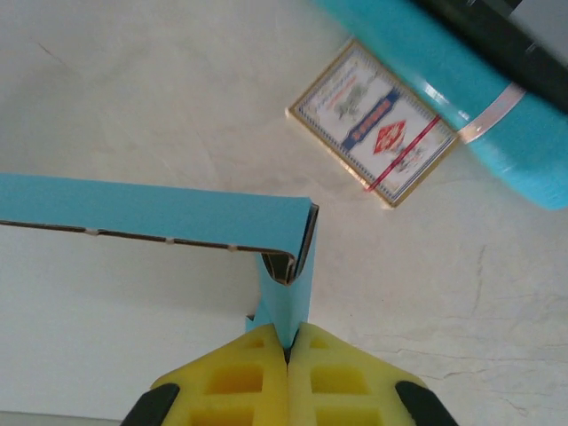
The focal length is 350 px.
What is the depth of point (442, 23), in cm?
18.9
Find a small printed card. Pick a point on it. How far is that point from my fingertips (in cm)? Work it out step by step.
Where the fingertips would meet: at (285, 345), depth ≈ 9.3 cm
Small printed card: at (374, 123), depth ≈ 20.7 cm
Forward = object depth − fingertip depth = 20.7 − 9.3 = 11.4 cm
Right of the fingertips ≈ 5.5 cm
Down from the fingertips ≈ -8.9 cm
Distance = √(forward² + right² + down²) = √(11.4² + 5.5² + (-8.9)²) = 15.5 cm
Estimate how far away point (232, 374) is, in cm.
7.2
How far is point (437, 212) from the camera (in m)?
0.225
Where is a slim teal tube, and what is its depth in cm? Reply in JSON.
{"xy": [461, 85], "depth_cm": 18.8}
